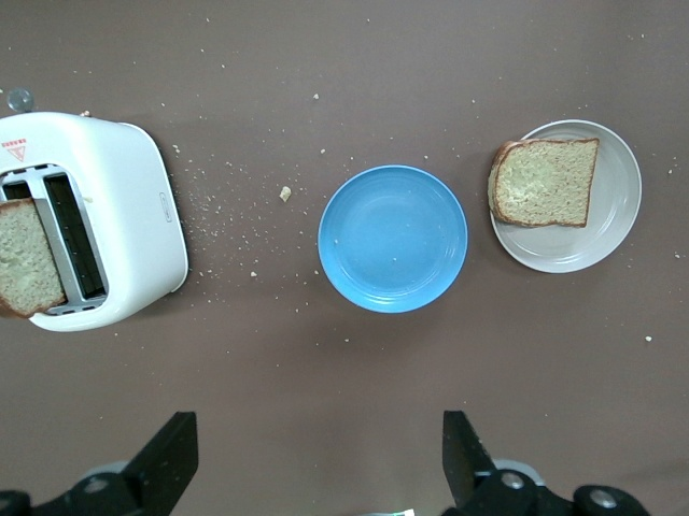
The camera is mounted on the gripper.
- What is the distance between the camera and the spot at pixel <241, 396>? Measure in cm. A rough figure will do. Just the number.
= 63
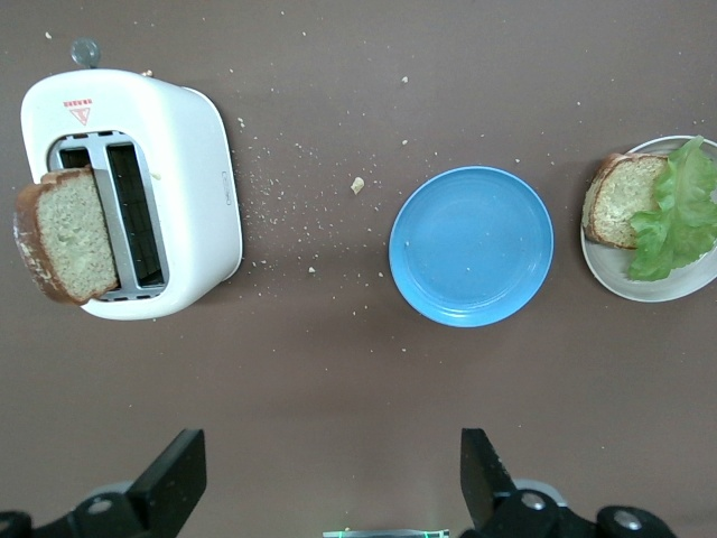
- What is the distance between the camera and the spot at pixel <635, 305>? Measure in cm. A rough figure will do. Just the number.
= 56
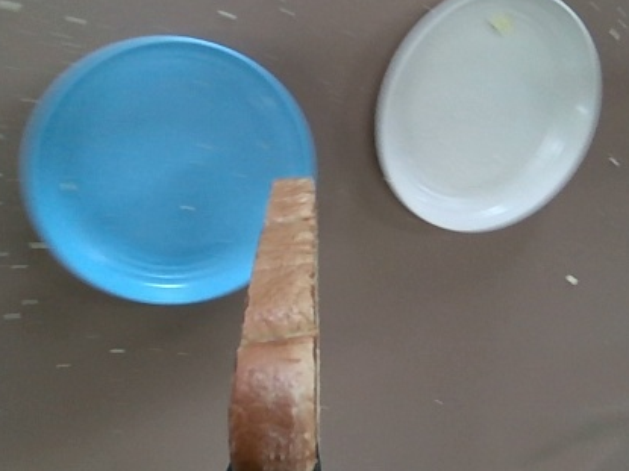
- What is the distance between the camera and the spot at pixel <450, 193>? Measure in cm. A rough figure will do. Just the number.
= 50
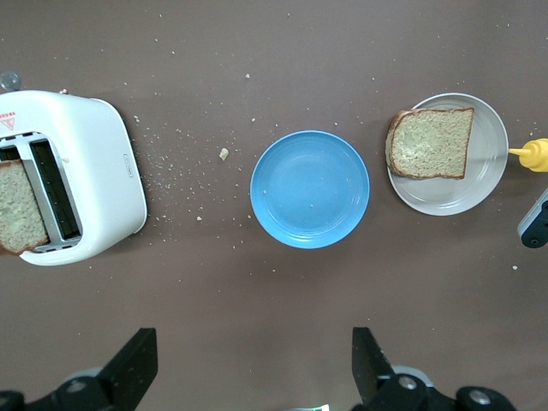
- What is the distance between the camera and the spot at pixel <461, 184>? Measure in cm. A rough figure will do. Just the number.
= 56
